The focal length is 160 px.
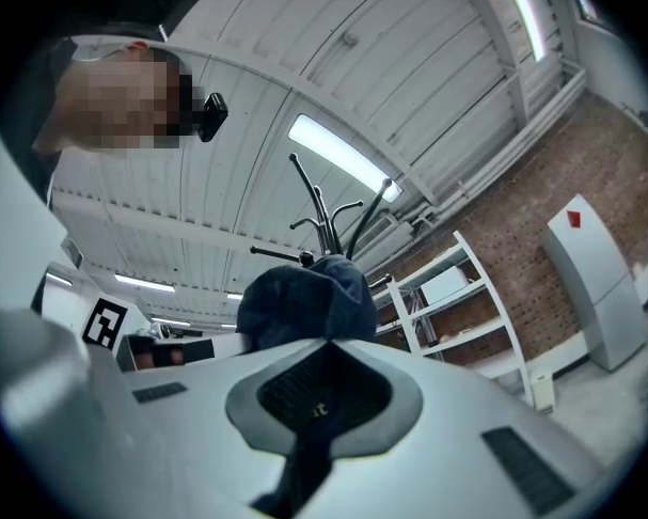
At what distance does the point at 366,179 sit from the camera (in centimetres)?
132.5

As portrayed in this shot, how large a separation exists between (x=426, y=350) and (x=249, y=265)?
9.555 feet

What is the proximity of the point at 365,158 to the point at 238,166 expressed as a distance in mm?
1204

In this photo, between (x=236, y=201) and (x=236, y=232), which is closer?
(x=236, y=201)

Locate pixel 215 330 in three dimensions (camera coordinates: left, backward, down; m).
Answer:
(3.284, -4.133, 2.128)

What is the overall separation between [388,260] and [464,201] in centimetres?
150.0

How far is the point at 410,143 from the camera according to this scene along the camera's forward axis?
1.41 m

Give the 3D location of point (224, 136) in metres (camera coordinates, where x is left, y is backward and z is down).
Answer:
(0.889, -1.102, -1.090)

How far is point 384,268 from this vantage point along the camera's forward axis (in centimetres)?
279.3

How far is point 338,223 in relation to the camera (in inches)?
90.62

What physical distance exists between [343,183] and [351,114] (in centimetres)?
78.3

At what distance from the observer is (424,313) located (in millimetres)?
1531

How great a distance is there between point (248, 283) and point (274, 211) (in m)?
2.04

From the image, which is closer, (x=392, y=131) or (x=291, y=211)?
(x=392, y=131)

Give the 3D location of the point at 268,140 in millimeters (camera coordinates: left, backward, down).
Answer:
(509, -1230, -1075)

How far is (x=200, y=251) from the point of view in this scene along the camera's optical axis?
86.99 inches

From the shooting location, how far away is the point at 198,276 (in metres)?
2.73

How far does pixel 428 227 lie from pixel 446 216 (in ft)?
1.04

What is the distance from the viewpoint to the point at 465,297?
1571mm

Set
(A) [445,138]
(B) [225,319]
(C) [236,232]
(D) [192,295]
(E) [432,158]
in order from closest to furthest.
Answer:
(A) [445,138] < (E) [432,158] < (C) [236,232] < (D) [192,295] < (B) [225,319]

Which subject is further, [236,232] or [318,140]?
[236,232]

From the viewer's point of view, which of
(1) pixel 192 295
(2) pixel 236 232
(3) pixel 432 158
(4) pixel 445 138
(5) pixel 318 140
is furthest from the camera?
(1) pixel 192 295

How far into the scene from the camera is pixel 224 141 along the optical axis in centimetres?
114.0
